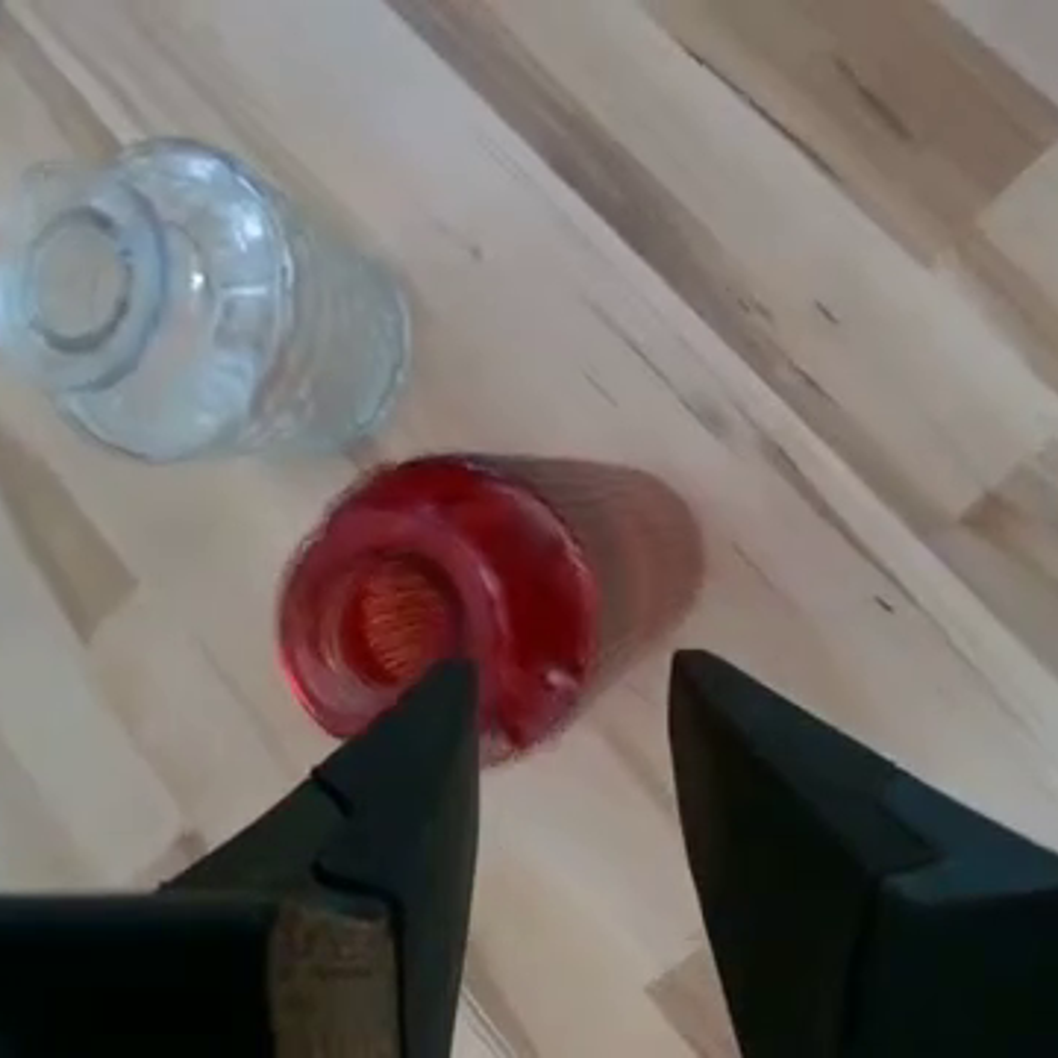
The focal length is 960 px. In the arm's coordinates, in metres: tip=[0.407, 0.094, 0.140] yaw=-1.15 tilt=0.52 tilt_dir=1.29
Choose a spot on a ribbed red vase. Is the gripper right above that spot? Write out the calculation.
Ribbed red vase: pixel (515, 562)
Spot straight below the gripper: (756, 590)
Error right in the picture ≈ -0.018 m
Error up in the picture ≈ 0.014 m
Picture right, in the arm's axes = (cos(yaw), sin(yaw)) = (cos(-1.15), sin(-1.15)) = (0.408, -0.913)
Picture up, in the arm's axes = (-sin(yaw), cos(yaw)) = (0.913, 0.408)
Move = error right × picture right + error up × picture up = -0.018 × (0.408, -0.913) + 0.014 × (0.913, 0.408) = (0.005, 0.022) m
Target = tip + move = (0.407, 0.094) + (0.005, 0.022) = (0.412, 0.116) m
Distance to move = √(0.005² + 0.022²) = 0.023 m
Lined up (within 0.02 m)? 0.023 ≥ 0.02, so no
